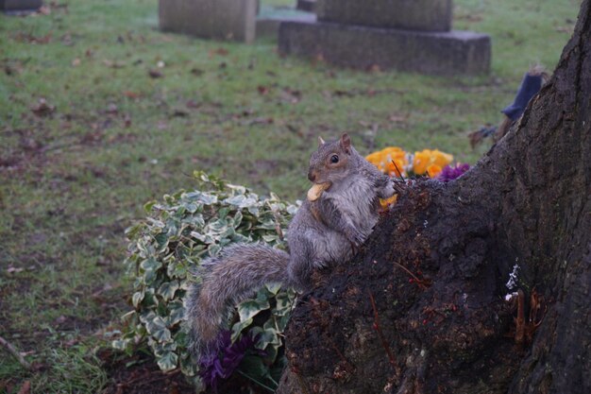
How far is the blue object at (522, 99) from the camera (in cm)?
326.6
